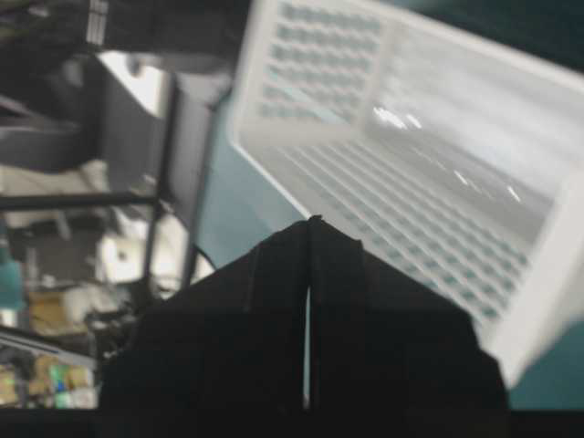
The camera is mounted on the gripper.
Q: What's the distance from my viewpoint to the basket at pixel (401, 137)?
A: 44.2 centimeters
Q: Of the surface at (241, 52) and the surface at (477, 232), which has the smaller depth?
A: The surface at (477, 232)
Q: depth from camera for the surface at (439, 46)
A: 40.9 centimeters
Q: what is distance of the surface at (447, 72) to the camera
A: 40.5 centimeters
